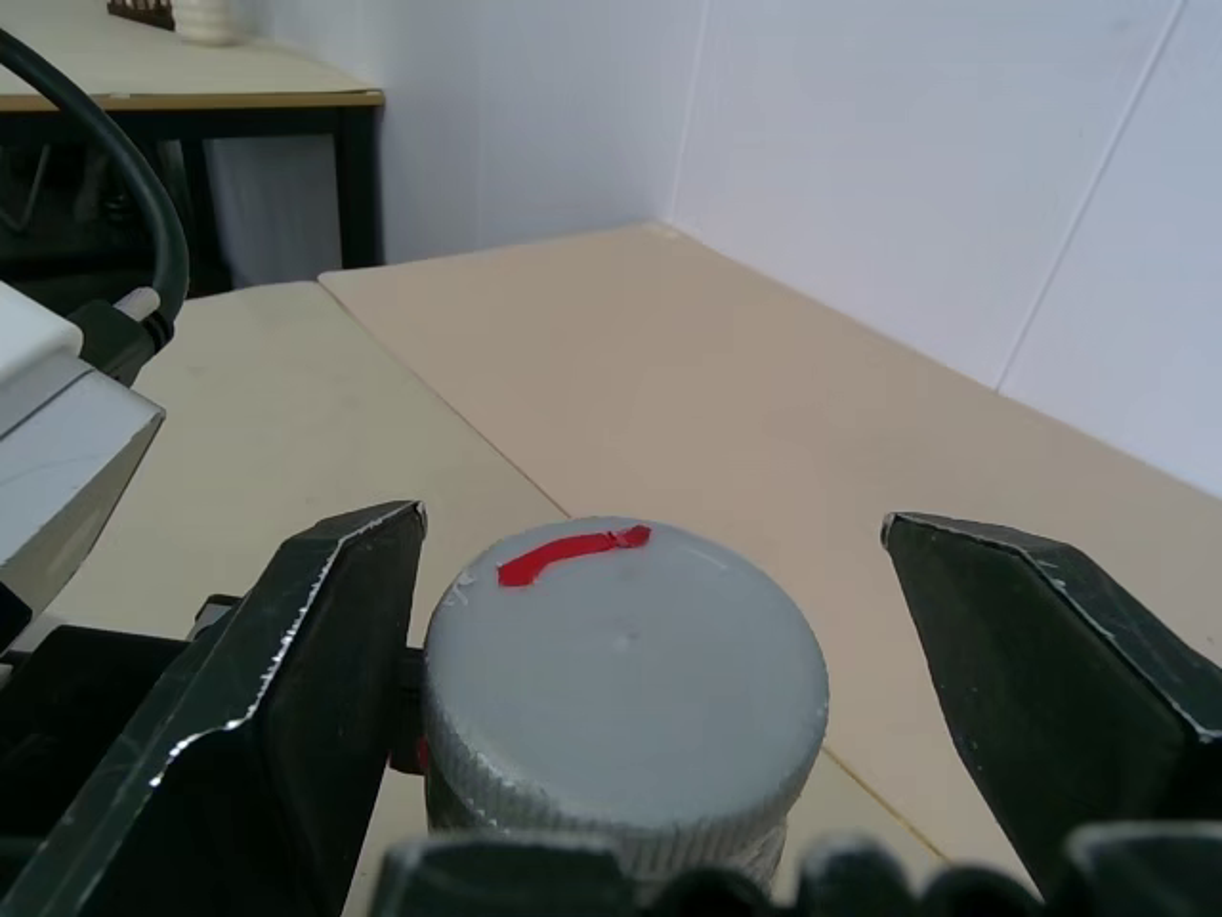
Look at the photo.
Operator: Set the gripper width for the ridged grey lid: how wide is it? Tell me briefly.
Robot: That'd be about 0.043 m.
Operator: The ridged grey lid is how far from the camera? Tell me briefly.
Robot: It's 0.073 m away.
